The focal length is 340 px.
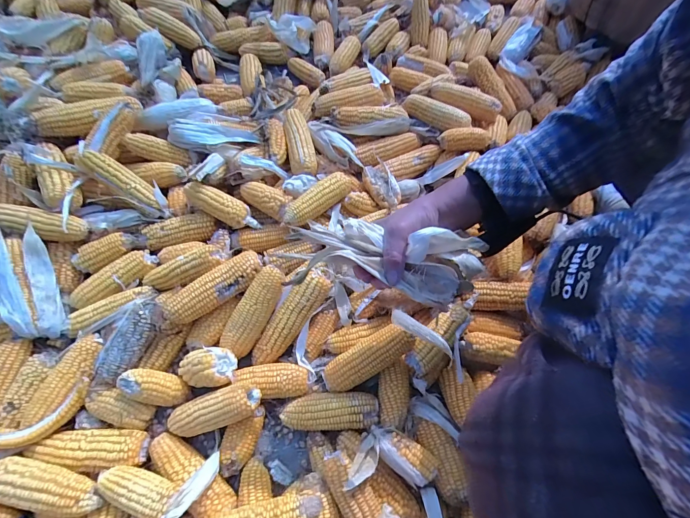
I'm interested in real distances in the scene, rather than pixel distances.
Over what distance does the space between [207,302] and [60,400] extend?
0.806 ft

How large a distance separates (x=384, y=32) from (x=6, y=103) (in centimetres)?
85.7

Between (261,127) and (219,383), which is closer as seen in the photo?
(219,383)

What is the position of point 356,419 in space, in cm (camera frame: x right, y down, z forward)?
(1.7, 23.1, 48.6)

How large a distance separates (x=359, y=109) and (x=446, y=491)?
26.88 inches

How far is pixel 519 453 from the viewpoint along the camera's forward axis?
6.34 inches

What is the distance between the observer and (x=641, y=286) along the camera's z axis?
0.493 feet

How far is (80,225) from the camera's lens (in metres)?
0.596

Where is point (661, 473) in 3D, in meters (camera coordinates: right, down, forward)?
(0.114, 0.077, 0.118)

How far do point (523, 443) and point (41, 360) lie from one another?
0.671m

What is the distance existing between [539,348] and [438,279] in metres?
0.197

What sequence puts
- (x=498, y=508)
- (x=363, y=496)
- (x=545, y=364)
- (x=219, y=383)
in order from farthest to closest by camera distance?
(x=219, y=383), (x=363, y=496), (x=545, y=364), (x=498, y=508)

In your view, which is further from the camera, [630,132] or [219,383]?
[219,383]

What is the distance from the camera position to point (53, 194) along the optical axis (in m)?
0.591

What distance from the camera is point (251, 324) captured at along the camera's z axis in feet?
1.719

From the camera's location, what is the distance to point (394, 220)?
377 millimetres

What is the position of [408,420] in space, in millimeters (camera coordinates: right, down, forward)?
(94, 237, 492)

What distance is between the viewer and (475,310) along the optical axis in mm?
556

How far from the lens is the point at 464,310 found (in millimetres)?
515

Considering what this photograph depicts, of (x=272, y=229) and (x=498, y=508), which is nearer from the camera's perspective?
(x=498, y=508)

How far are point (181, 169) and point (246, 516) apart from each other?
1.934 feet

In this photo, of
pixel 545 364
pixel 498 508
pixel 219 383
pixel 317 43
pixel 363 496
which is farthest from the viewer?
pixel 317 43

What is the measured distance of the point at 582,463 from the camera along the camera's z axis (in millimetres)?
140
